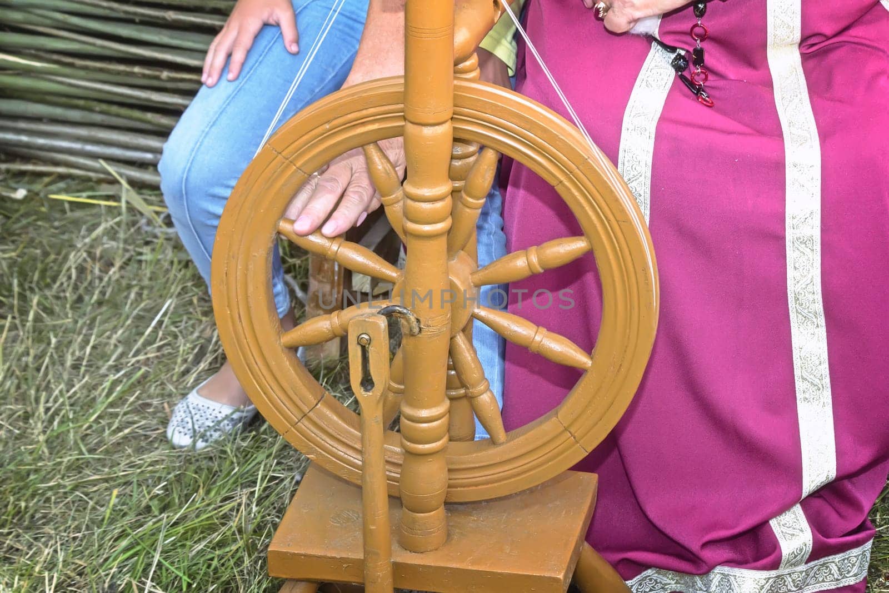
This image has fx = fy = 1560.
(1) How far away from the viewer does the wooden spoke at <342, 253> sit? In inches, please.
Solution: The depth is 72.7 in.
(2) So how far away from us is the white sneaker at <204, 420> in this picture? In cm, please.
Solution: The white sneaker at <204, 420> sits about 250.3 cm away.
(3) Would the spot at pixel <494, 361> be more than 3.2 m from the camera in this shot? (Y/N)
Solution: N
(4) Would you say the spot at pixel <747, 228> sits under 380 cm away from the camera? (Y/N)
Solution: Y
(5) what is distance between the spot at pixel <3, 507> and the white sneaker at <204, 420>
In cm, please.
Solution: I get 33.8 cm.
